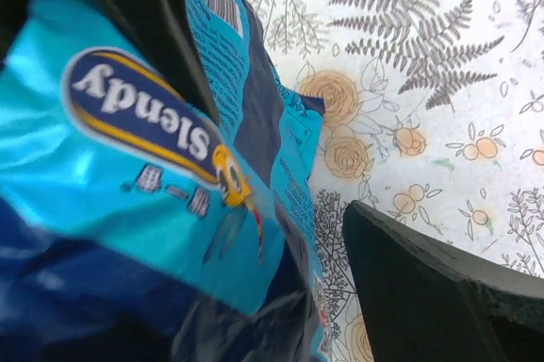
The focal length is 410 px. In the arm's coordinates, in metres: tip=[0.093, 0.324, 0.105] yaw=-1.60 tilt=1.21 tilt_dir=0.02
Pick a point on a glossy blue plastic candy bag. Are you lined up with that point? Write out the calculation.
Glossy blue plastic candy bag: pixel (99, 255)
Where the gripper would land, going straight down: (225, 210)
Offset right in the picture ≈ -0.006 m
Offset up in the picture ≈ -0.025 m
Picture right, in the arm's axes = (cos(yaw), sin(yaw)) = (cos(-1.60), sin(-1.60)) = (-0.029, -1.000)
Picture up, in the arm's axes = (-sin(yaw), cos(yaw)) = (1.000, -0.029)
Move = offset right · picture right + offset up · picture up = -0.006 · (-0.029, -1.000) + (-0.025) · (1.000, -0.029) = (-0.025, 0.007) m
Goal = tip + move = (0.093, 0.324) + (-0.025, 0.007) = (0.068, 0.331) m
Distance to move = √((-0.025)² + 0.007²) = 0.026 m
Lined up (within 0.02 m)? 0.026 ≥ 0.02, so no
